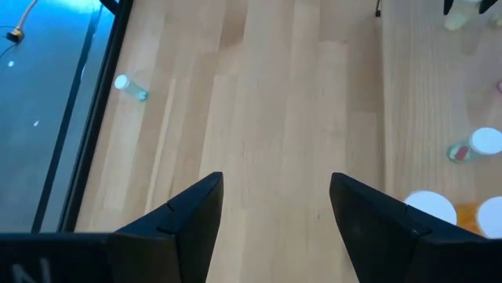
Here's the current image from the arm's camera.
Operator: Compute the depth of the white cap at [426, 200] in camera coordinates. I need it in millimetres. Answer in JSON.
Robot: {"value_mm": 242}
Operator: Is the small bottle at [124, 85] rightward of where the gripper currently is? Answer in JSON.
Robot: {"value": false}
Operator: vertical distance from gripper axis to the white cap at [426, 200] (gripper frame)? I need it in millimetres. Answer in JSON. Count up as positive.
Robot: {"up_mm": -78}
